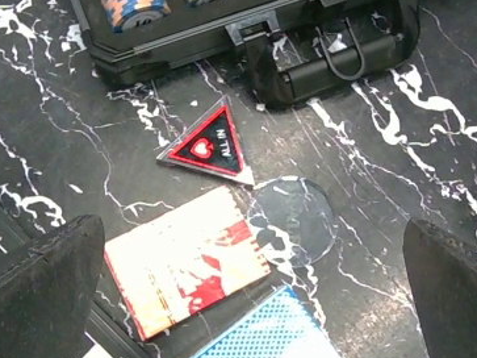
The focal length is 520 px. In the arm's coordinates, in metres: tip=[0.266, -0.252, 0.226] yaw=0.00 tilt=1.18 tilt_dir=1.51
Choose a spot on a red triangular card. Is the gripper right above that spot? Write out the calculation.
Red triangular card: at (209, 149)
Where the gripper would land: (216, 282)
Offset right in the image ≈ -0.007 m
Offset up in the image ≈ 0.093 m
Image right, in the arm's axes = (cos(yaw), sin(yaw)) = (cos(0.00), sin(0.00)) = (1.000, 0.000)
Image up, in the arm's axes = (-sin(yaw), cos(yaw)) = (0.000, 1.000)
Move = offset right * image right + offset up * image up = -0.007 * (1.000, 0.000) + 0.093 * (0.000, 1.000) = (-0.007, 0.093) m
New position = tip + move = (0.266, -0.252) + (-0.007, 0.093) = (0.259, -0.159) m
Distance to move = sqrt((-0.007)^2 + 0.093^2) = 0.093 m
Lined up (within 0.02 m)? 0.093 >= 0.02, so no
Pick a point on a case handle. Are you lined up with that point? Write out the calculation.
Case handle: at (283, 90)
Where the gripper would land: (216, 282)
Offset right in the image ≈ 0.043 m
Offset up in the image ≈ 0.134 m
Image right, in the arm's axes = (cos(yaw), sin(yaw)) = (cos(0.00), sin(0.00)) = (1.000, 0.000)
Image up, in the arm's axes = (-sin(yaw), cos(yaw)) = (0.000, 1.000)
Move = offset right * image right + offset up * image up = 0.043 * (1.000, 0.000) + 0.134 * (0.000, 1.000) = (0.043, 0.134) m
New position = tip + move = (0.266, -0.252) + (0.043, 0.134) = (0.309, -0.118) m
Distance to move = sqrt(0.043^2 + 0.134^2) = 0.141 m
Lined up (within 0.02 m)? 0.141 >= 0.02, so no
